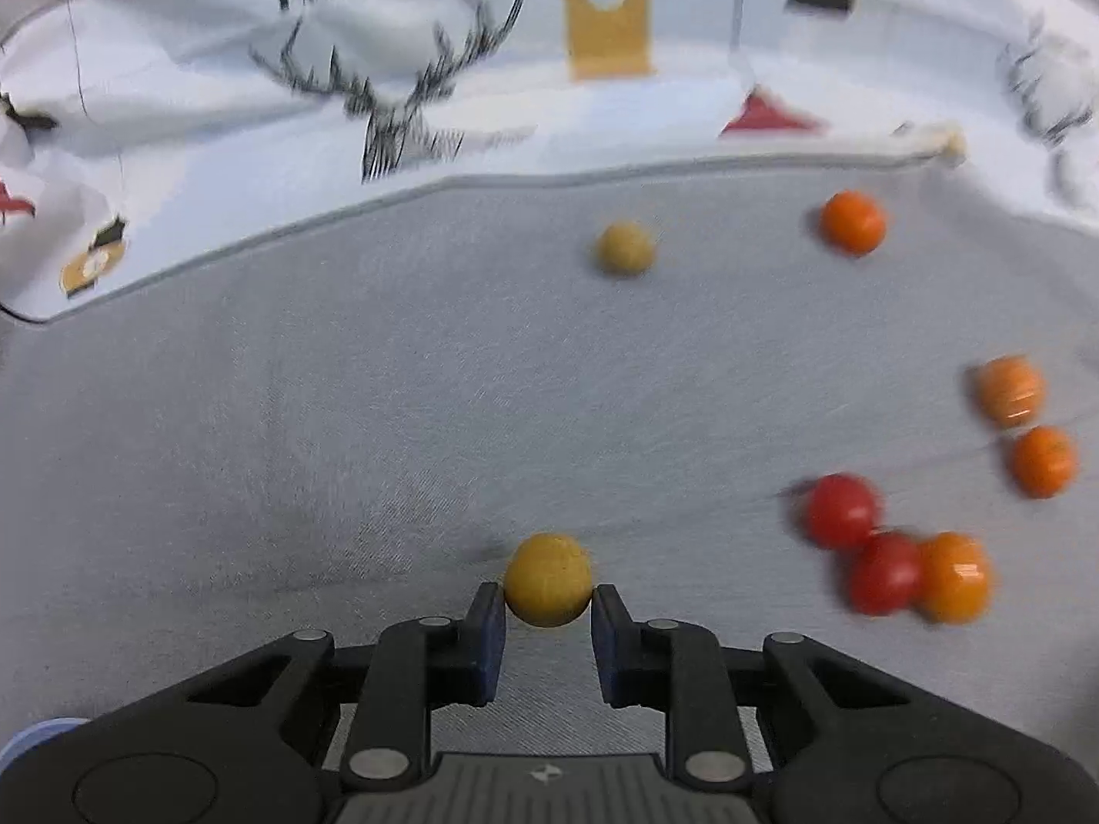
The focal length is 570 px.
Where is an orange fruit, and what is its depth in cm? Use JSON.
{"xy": [952, 576], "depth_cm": 18.2}
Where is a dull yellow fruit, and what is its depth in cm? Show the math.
Position in the image: (625, 249)
Opposite edges: (593, 249), (655, 249)
Apparent span = 655 − 593 = 62 px
True span ≈ 3.1 cm
Distance from the camera = focal length × true span ÷ apparent span = 570 × 3.1 ÷ 62 = 28.5 cm
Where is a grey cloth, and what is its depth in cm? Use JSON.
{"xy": [335, 422], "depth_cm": 23.7}
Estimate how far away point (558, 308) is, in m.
0.262
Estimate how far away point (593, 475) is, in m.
0.226
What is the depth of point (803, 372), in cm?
24.8
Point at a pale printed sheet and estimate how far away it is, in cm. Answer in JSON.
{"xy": [182, 122], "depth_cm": 29.5}
